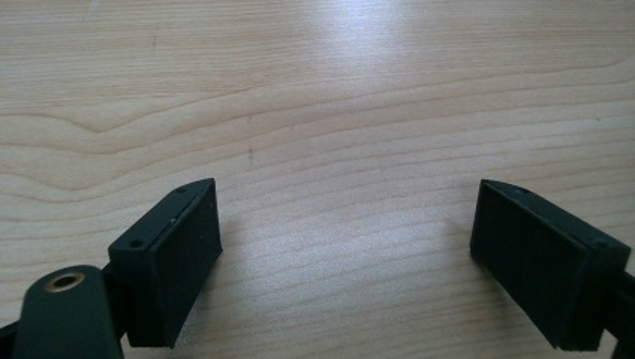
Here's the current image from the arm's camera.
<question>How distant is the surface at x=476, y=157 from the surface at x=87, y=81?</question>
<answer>about 160 millimeters</answer>
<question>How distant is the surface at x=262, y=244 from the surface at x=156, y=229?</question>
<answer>about 42 millimeters</answer>
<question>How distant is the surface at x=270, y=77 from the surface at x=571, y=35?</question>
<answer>about 140 millimeters</answer>
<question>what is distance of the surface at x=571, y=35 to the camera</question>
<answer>about 149 millimeters</answer>
